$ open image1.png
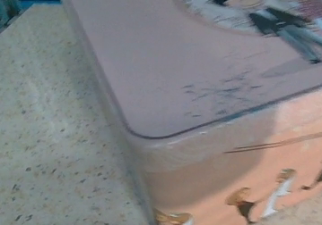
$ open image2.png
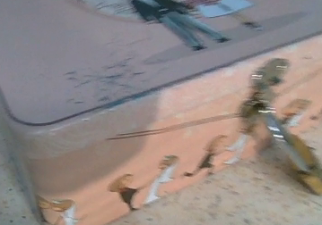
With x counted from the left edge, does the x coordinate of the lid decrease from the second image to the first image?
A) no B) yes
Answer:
A
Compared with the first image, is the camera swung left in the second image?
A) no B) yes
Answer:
A
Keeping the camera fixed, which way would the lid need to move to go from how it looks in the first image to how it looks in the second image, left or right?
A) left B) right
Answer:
A
